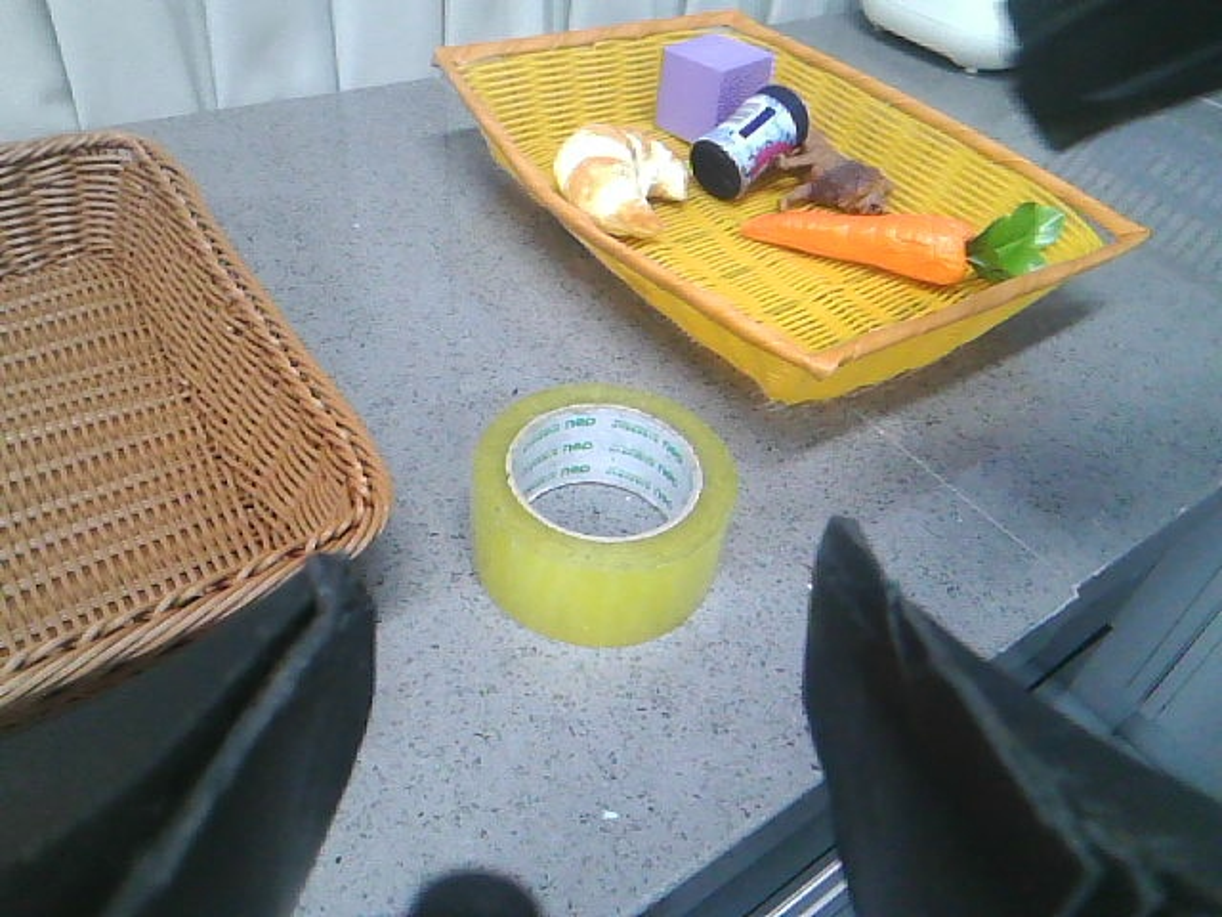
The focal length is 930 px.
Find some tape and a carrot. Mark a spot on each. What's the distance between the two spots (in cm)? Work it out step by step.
Tape: pixel (579, 587), depth ≈ 35.6 cm
Carrot: pixel (923, 247), depth ≈ 57.0 cm
Gap in the image plane ≈ 26.2 cm
Depth gap = 57.0 − 35.6 = 21.4 cm
Distance = √(gap in the image plane² + depth gap²) = √(26.2² + 21.4²) = 33.8 cm
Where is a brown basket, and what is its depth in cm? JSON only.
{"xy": [184, 453], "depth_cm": 41.6}
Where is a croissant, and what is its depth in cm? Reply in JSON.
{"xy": [608, 167], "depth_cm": 57.6}
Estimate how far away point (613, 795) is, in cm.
33.2
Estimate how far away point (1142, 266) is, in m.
0.661
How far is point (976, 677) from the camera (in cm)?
8.2
